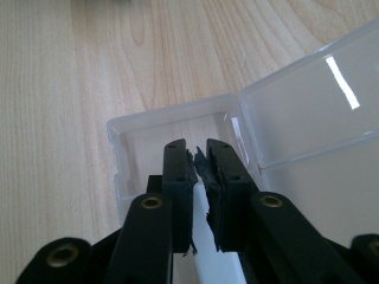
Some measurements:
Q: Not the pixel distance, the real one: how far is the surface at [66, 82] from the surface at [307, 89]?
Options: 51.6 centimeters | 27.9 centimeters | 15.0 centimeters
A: 15.0 centimeters
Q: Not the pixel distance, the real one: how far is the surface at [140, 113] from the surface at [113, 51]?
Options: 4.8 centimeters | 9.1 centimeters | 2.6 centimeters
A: 4.8 centimeters
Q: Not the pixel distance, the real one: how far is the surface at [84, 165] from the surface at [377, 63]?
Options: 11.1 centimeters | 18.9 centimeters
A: 18.9 centimeters
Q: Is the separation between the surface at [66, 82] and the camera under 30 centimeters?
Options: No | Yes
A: Yes
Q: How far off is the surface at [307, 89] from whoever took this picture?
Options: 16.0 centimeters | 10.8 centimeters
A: 16.0 centimeters
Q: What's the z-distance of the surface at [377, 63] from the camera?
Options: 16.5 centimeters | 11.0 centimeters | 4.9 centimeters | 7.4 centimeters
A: 16.5 centimeters
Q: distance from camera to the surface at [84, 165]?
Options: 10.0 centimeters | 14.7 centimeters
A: 14.7 centimeters
